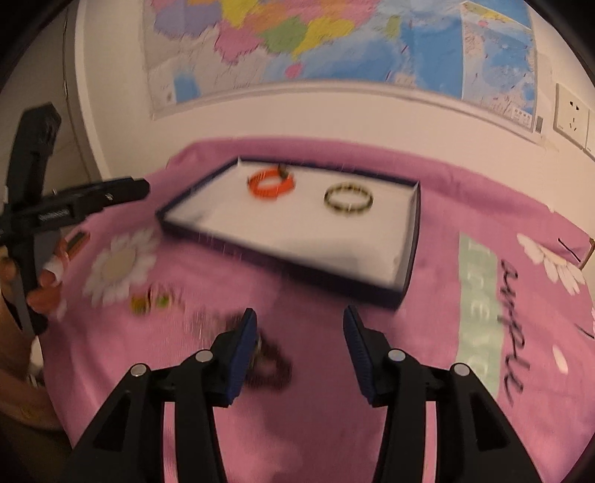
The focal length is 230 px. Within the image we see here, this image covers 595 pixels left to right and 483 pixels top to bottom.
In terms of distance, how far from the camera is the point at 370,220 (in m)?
0.254

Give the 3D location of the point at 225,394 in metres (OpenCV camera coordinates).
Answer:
(-0.024, 0.045, 0.062)

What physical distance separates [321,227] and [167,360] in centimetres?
20.4

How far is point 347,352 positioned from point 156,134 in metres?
0.802

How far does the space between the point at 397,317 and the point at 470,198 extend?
26.8 cm

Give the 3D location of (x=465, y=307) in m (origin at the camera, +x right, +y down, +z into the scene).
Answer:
(0.148, 0.045, 0.159)

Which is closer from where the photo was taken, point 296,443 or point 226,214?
point 296,443

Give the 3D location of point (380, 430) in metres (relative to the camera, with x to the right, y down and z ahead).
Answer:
(0.051, 0.109, 0.105)

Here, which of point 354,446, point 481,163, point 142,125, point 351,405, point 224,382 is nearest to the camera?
point 224,382

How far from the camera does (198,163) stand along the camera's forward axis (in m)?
0.476

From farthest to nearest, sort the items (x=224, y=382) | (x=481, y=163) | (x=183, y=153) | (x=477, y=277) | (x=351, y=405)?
(x=183, y=153)
(x=481, y=163)
(x=477, y=277)
(x=351, y=405)
(x=224, y=382)

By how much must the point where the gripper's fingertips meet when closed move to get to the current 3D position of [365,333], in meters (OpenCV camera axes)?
(0.027, -0.004, -0.039)

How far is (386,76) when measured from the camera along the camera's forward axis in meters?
0.250

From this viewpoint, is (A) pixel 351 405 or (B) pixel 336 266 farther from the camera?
(B) pixel 336 266

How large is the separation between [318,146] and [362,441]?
40.9cm

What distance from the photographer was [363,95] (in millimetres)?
289

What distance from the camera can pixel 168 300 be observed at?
0.187m

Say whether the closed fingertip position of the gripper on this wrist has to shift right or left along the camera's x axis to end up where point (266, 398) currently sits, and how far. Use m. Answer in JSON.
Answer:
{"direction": "left", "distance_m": 0.023}

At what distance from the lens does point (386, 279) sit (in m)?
0.193

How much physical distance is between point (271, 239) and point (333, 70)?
0.300m

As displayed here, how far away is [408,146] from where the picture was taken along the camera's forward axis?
31.3 cm

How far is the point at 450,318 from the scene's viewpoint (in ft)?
0.510

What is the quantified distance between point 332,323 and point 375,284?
4.5 cm

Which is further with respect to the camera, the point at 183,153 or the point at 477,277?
the point at 183,153

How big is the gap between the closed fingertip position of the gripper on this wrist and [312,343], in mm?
40

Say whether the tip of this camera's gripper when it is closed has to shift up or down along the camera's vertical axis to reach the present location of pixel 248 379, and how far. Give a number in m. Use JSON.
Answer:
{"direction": "down", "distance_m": 0.048}

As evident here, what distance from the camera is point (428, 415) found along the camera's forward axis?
0.346 ft
